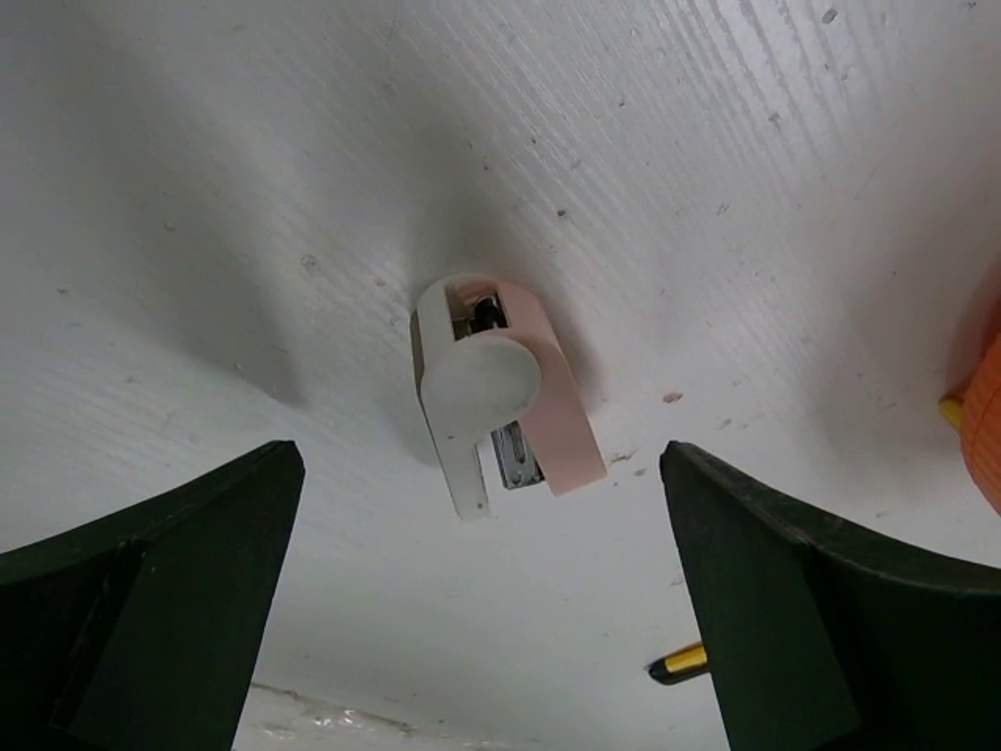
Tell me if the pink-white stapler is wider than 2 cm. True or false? true
